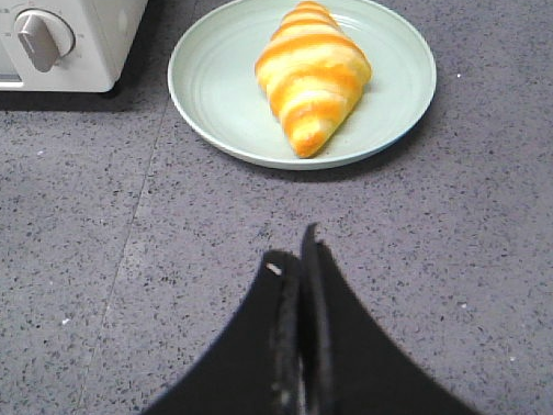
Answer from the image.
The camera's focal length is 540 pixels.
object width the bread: 3 inches
